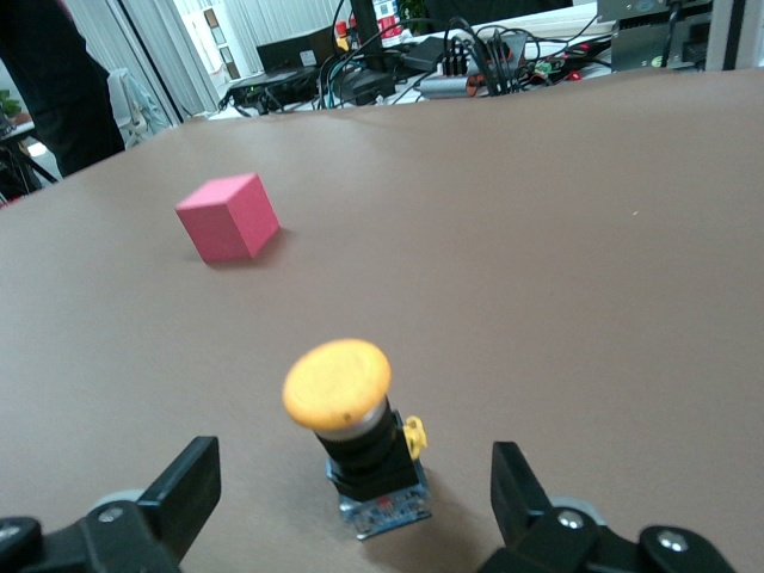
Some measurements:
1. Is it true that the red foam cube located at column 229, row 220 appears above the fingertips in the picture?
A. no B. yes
B. yes
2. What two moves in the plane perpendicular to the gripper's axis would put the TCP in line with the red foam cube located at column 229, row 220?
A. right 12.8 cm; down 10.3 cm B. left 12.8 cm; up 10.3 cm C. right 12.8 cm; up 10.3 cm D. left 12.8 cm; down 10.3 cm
B. left 12.8 cm; up 10.3 cm
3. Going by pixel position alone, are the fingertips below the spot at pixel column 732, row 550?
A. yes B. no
B. no
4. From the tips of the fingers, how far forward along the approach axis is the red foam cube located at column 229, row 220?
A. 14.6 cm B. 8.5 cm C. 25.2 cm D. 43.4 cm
C. 25.2 cm
